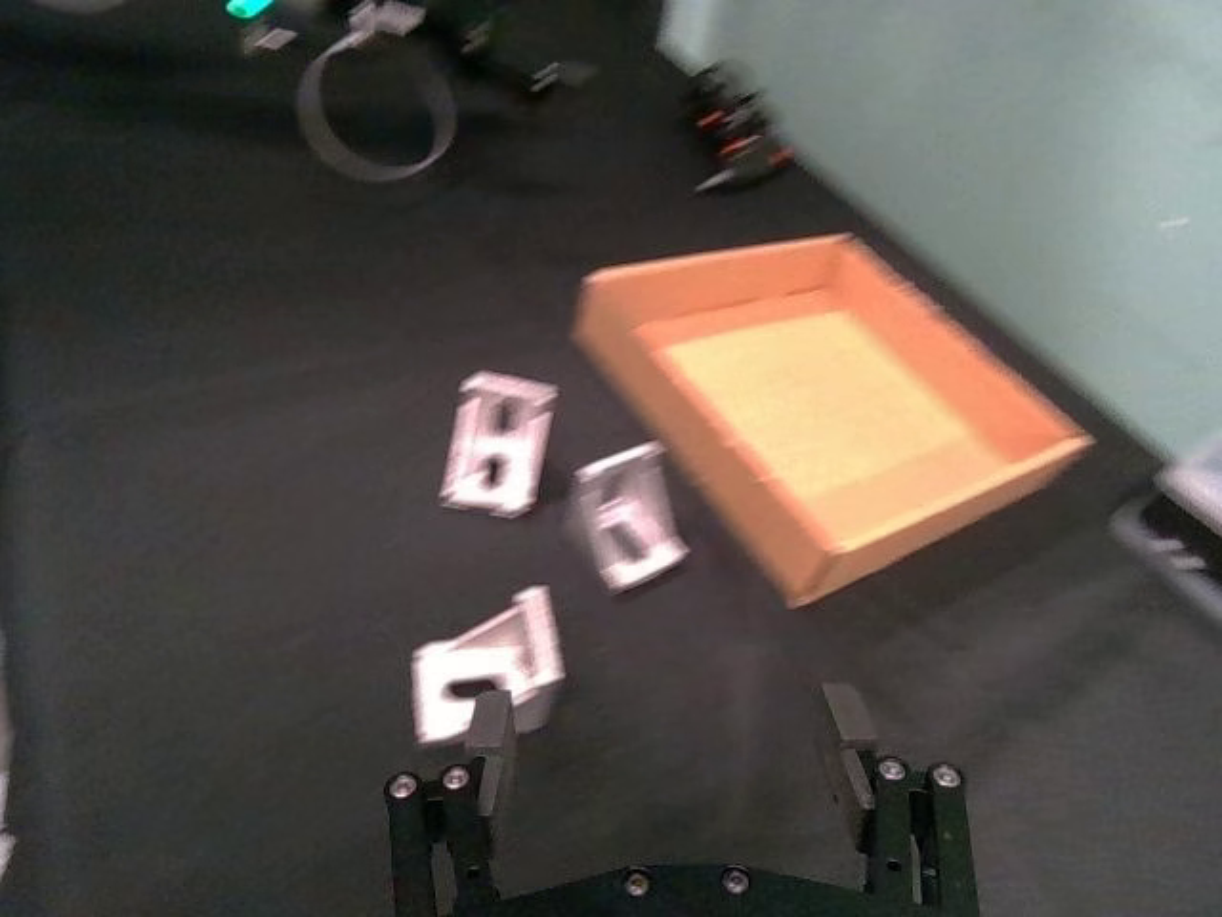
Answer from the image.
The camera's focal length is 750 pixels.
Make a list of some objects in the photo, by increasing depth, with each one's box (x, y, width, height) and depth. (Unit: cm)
- silver metal bracket: [412, 586, 153, 159], 27.3 cm
- silver metal bracket: [571, 441, 116, 151], 33.6 cm
- silver metal bracket: [439, 373, 119, 145], 34.0 cm
- orange cardboard box: [575, 235, 517, 373], 43.5 cm
- black tool: [685, 65, 107, 128], 61.5 cm

